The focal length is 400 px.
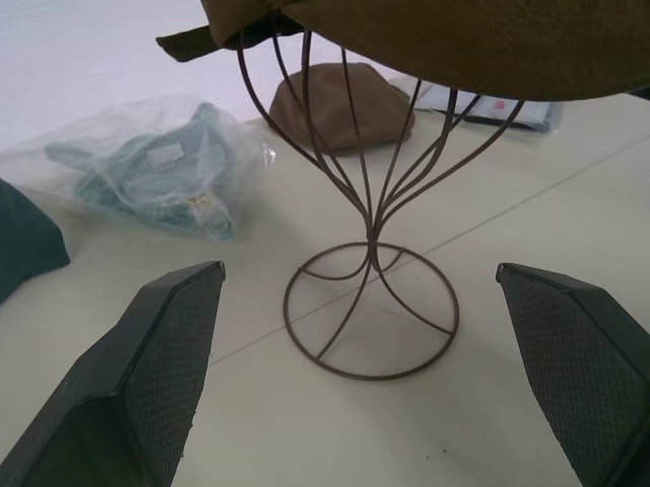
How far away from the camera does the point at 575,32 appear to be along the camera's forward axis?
0.306 ft

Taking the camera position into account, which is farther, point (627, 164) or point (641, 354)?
point (627, 164)

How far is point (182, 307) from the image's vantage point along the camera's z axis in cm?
7.4

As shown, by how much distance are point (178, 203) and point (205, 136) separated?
11.7cm

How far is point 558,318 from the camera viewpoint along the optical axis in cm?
7.7

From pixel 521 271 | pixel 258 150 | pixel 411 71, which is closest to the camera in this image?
pixel 521 271

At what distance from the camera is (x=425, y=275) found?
0.38m

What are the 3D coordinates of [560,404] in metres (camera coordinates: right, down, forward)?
(0.045, 0.030, 0.076)

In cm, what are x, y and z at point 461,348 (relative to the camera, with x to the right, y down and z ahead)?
(11.1, 8.3, 32.3)

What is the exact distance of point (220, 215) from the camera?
402 millimetres

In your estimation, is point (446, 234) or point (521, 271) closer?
point (521, 271)

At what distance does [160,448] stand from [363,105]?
0.57 m

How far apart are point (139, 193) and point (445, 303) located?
0.34m

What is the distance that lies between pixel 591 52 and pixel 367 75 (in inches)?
22.18

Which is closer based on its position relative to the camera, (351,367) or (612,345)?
(612,345)

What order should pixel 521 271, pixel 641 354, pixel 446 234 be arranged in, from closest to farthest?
1. pixel 641 354
2. pixel 521 271
3. pixel 446 234

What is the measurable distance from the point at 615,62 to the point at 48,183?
0.56m

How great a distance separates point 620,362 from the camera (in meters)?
0.06

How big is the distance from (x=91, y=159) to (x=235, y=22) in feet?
1.40

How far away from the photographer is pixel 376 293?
14.57 inches

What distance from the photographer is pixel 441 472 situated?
254mm

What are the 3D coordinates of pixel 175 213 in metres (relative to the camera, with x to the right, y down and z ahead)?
(-0.155, -0.034, 0.419)

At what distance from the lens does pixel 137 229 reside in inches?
18.06
